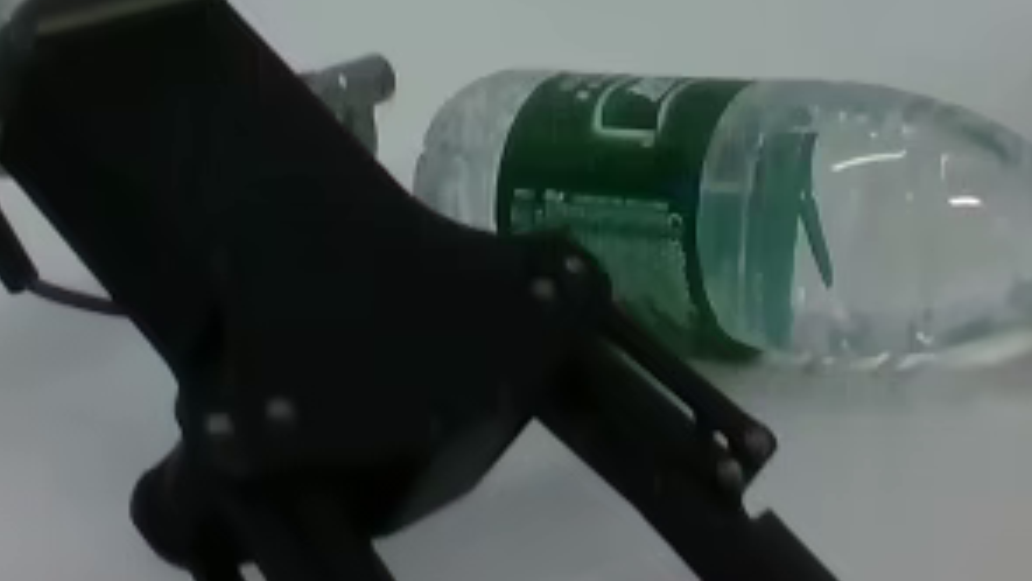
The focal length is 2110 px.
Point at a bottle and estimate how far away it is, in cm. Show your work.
Location: (816, 222)
Edge pixels: (806, 361), (816, 81)
Apparent size = √((816 - 806)² + (361 - 81)²) = 280 px
Real size ≈ 6.1 cm
Distance from the camera = focal length × real size / apparent size = 2110 × 6.1 / 280 = 46.0 cm
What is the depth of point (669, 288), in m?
0.462
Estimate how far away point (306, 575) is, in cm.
29.5
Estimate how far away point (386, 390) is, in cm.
31.0
